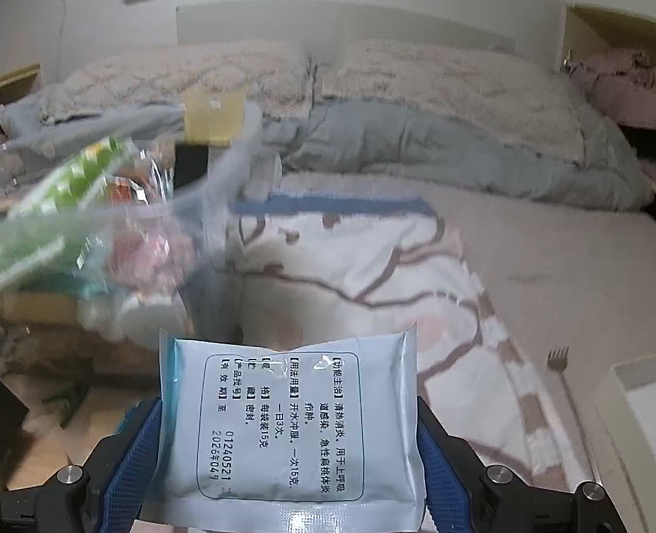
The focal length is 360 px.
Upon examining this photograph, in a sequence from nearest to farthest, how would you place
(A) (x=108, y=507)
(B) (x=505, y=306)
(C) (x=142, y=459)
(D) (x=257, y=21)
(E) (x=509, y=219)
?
1. (A) (x=108, y=507)
2. (C) (x=142, y=459)
3. (B) (x=505, y=306)
4. (E) (x=509, y=219)
5. (D) (x=257, y=21)

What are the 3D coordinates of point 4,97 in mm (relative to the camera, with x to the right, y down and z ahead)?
(-1118, -665, 795)

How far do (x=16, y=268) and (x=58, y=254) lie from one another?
0.045 meters

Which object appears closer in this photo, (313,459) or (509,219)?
(313,459)

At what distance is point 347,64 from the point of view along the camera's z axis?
72.8 centimetres

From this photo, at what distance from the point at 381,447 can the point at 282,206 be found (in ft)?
1.414

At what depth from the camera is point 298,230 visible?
0.449m

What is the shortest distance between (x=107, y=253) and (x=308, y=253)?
0.851 ft

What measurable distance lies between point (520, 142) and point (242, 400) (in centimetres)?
81.5

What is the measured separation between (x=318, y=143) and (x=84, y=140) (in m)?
0.481

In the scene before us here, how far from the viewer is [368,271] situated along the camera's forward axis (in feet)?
1.345

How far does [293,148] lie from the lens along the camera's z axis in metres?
0.662

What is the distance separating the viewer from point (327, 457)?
0.090 m

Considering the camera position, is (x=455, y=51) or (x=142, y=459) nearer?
(x=142, y=459)

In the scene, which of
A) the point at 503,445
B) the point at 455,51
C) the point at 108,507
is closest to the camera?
the point at 108,507

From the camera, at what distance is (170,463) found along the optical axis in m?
0.085

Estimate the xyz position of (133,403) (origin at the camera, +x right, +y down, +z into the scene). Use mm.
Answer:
(-162, 113, 254)

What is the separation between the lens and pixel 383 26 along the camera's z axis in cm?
91.4

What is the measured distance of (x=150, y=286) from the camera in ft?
0.688

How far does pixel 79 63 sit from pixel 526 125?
1277 millimetres

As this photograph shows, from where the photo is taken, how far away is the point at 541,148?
26.77 inches

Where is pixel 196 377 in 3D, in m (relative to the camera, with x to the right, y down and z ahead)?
(-0.040, 0.034, 0.102)

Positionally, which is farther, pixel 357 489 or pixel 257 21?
pixel 257 21
